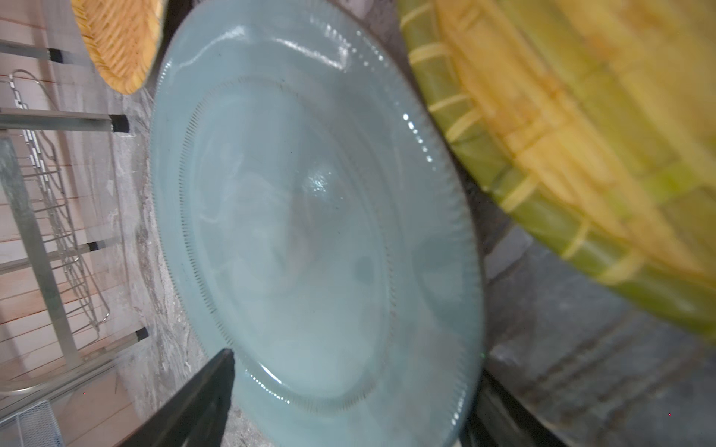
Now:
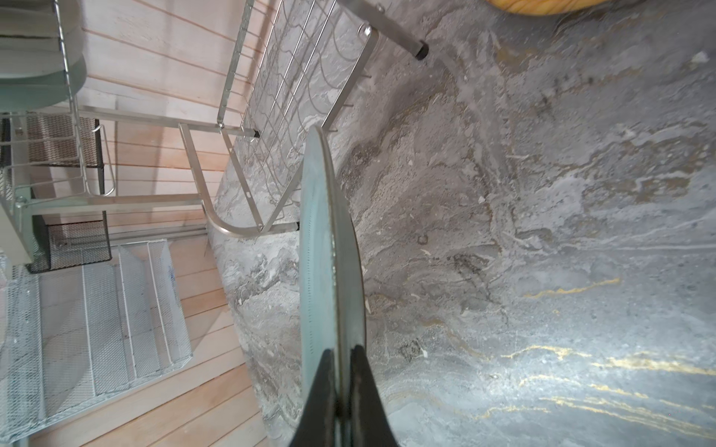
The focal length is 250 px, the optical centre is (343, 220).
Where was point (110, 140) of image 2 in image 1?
out of view
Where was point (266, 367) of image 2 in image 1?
out of view
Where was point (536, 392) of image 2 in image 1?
out of view
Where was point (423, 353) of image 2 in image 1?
out of view
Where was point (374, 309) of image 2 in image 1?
hidden
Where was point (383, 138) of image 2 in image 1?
[142, 220]
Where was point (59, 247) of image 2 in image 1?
out of view
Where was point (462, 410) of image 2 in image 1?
out of view
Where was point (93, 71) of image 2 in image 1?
out of view
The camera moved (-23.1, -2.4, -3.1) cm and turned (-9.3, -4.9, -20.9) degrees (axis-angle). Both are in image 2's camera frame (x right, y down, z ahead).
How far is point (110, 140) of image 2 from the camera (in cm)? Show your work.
Match in image 1: out of view, so can't triangulate
Depth by eye ≈ 54.4 cm
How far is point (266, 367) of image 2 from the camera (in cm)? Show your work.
Match in image 1: out of view, so can't triangulate
Depth by eye ≈ 64.3 cm
